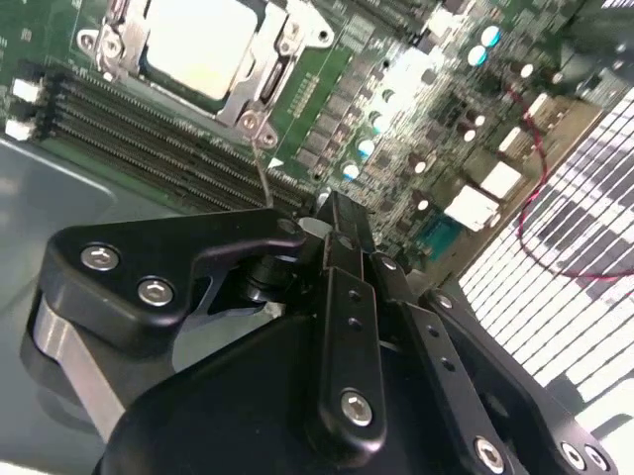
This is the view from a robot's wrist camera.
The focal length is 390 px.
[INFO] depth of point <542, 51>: 7.4 inches
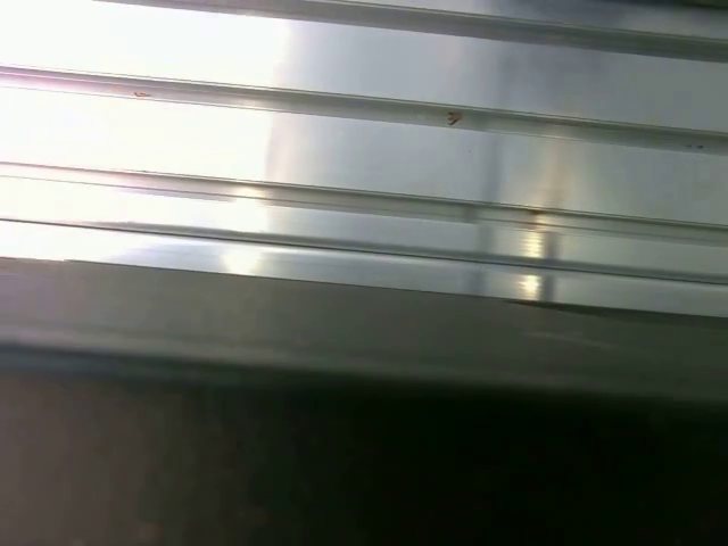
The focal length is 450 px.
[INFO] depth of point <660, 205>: 8.1 inches
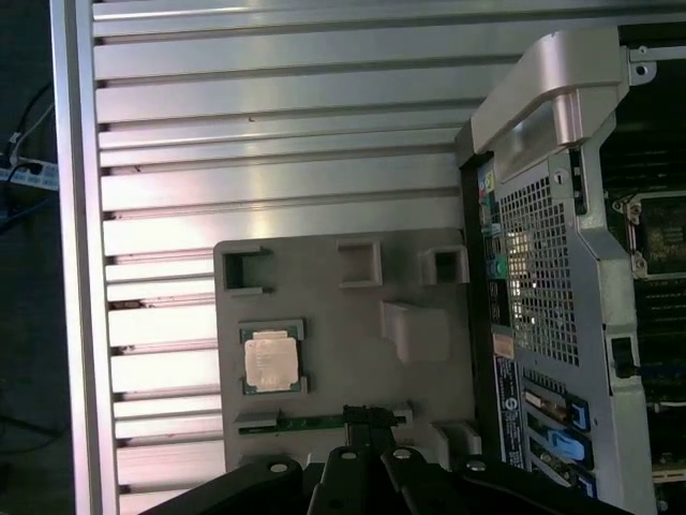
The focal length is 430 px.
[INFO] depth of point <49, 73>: 47.4 inches
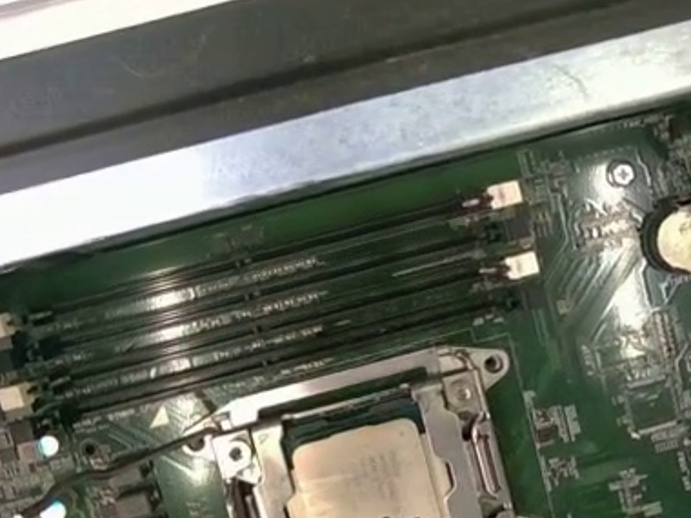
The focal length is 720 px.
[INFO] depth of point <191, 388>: 8.8 inches
